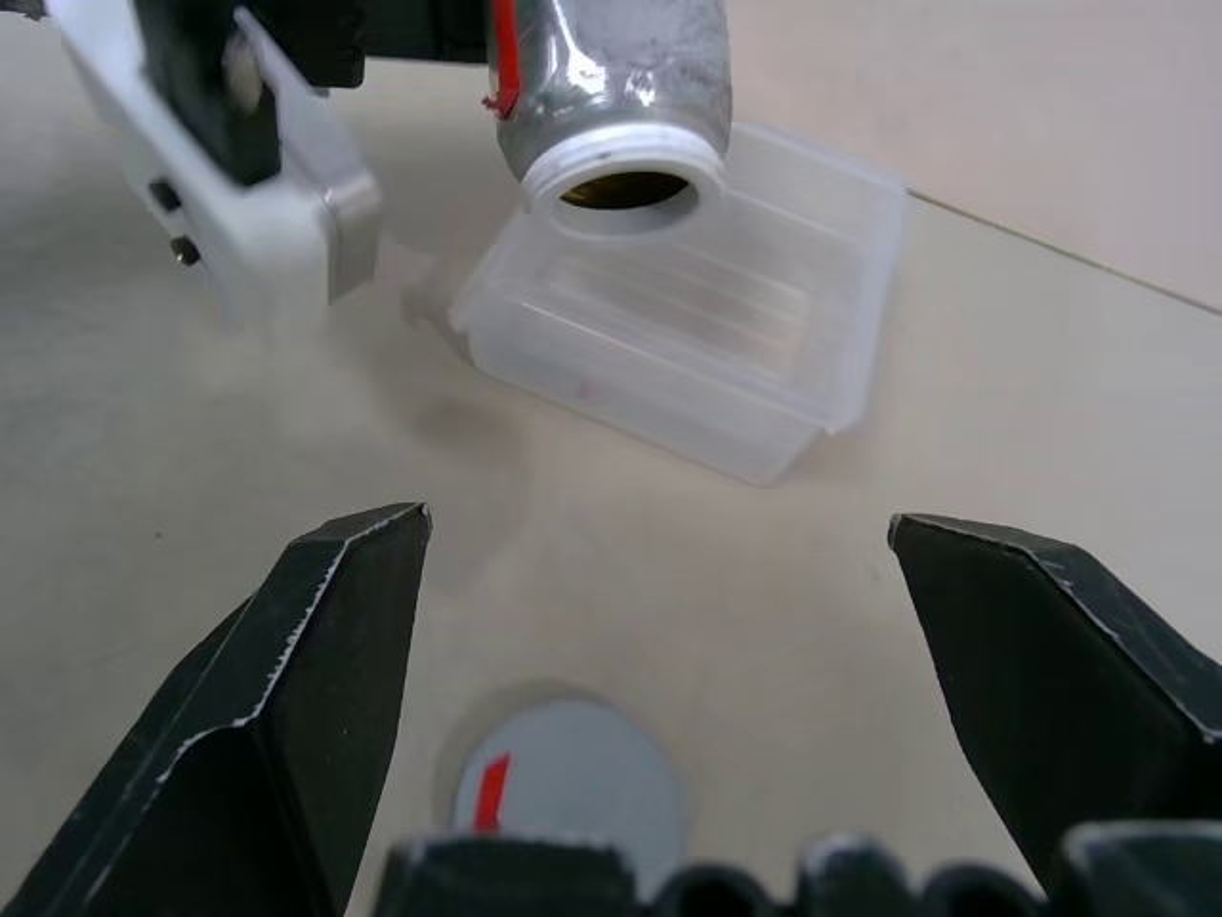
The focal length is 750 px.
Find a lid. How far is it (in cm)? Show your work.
Location: (568, 791)
Edges: (477, 746), (684, 822)
Apparent size = √((684 − 477)² + (822 − 746)²) = 221 px
Real size ≈ 5.0 cm
Depth = focal length × real size / apparent size = 750 × 5.0 / 221 = 17.0 cm
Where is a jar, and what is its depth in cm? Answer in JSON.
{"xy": [606, 81], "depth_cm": 13.8}
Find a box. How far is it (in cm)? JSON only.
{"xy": [711, 329], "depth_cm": 25.3}
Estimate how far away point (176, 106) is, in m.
0.114
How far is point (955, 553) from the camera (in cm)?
8.7
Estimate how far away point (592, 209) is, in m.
0.159
